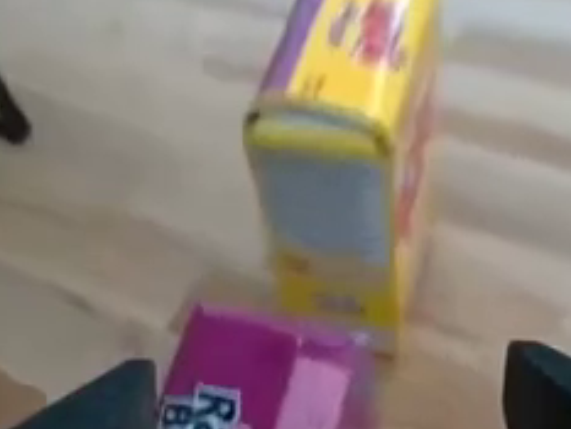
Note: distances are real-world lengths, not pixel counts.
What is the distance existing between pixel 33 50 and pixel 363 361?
1.104 feet

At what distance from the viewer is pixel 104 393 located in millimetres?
86

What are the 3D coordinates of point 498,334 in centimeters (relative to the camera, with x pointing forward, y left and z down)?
(30.0, -8.0, 4.5)

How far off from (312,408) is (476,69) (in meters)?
0.258

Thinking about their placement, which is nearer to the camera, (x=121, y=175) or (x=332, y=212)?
(x=332, y=212)

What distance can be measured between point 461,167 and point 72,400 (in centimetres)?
28.4

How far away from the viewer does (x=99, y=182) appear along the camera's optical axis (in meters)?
0.377

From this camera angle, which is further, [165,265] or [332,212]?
[165,265]

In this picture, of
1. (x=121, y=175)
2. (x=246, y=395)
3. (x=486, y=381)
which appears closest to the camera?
(x=246, y=395)

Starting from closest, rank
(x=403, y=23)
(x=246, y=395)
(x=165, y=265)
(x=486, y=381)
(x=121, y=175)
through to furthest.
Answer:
(x=246, y=395) → (x=403, y=23) → (x=486, y=381) → (x=165, y=265) → (x=121, y=175)

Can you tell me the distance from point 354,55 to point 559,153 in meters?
0.164

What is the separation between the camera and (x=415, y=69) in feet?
0.728

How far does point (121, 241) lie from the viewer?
1.162ft

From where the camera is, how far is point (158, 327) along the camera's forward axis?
0.325 metres

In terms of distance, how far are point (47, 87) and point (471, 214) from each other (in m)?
0.233

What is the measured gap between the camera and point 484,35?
39.2 cm

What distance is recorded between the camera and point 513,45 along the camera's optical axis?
385mm

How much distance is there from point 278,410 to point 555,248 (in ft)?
0.632

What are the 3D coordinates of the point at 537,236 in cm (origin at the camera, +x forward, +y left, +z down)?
(32.2, -10.1, 0.9)

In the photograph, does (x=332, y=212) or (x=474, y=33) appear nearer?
(x=332, y=212)

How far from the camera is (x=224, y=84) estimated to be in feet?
1.318

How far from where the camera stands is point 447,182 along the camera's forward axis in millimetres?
345

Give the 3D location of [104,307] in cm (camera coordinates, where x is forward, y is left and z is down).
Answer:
(33.5, 7.7, 4.0)
